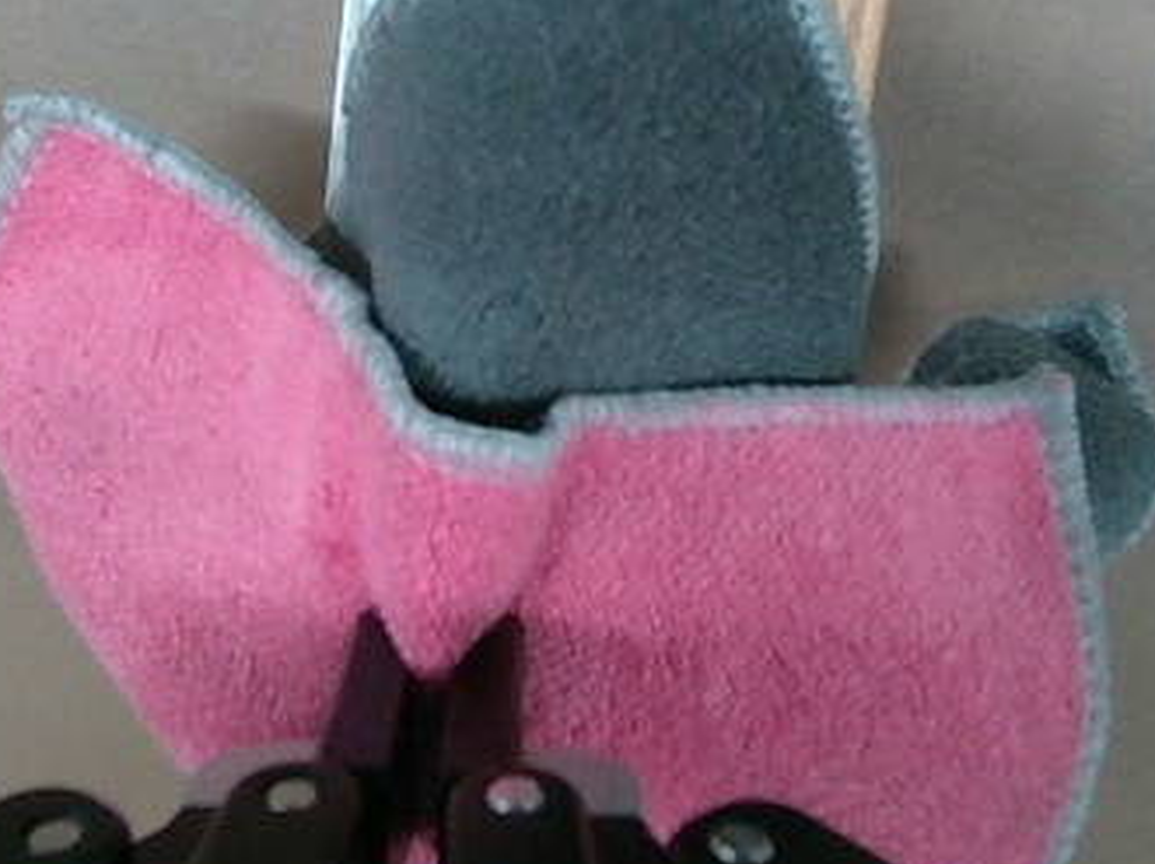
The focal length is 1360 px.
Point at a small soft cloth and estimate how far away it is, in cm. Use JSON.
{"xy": [607, 180], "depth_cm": 15.8}
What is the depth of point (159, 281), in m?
0.187
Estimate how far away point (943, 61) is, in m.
0.283
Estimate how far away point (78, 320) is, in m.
0.190
